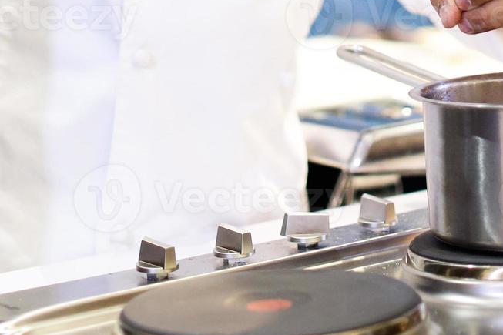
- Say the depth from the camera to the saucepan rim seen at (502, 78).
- 1.263 meters
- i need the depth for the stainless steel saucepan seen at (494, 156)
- 1.116 meters
